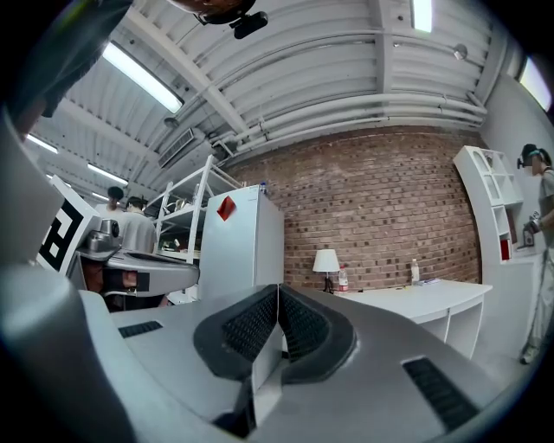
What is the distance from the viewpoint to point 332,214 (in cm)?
118.1

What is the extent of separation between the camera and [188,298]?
80.8cm

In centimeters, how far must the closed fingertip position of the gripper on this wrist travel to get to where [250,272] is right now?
66.3

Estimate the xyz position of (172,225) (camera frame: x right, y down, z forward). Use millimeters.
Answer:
(-1456, 73, 1532)

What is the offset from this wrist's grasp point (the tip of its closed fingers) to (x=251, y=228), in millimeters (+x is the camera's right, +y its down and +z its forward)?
(-151, 0, 673)

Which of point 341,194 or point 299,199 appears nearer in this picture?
point 341,194

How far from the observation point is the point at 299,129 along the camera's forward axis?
1351mm

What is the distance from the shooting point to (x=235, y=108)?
1407mm

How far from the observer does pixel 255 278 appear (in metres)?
0.716

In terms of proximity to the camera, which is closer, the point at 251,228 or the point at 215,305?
the point at 215,305

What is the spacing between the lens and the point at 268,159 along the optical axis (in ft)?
5.597

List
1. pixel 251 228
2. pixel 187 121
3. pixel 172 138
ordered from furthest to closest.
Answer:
1. pixel 172 138
2. pixel 187 121
3. pixel 251 228

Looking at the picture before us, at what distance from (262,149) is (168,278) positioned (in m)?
1.987

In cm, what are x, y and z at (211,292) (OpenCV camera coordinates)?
(-45.2, 49.9, 77.4)

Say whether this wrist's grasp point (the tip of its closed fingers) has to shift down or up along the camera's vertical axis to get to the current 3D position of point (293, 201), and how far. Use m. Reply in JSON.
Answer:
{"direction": "up", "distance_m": 0.257}

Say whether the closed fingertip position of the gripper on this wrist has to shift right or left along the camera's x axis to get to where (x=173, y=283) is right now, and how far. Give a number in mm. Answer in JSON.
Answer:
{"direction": "left", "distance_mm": 104}

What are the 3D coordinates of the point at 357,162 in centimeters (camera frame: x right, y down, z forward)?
(84.8, -61.9, 120.3)

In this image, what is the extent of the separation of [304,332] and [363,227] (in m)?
1.227

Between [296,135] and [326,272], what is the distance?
1520mm

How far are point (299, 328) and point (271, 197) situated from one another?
1.483m

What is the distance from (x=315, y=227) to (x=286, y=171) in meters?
0.771

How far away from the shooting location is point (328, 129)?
1.393 metres

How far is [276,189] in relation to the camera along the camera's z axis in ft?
4.971

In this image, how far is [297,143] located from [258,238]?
4.744ft

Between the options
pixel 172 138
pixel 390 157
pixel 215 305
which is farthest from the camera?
pixel 172 138

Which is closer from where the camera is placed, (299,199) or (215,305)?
(215,305)

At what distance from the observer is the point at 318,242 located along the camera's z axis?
1.170 meters
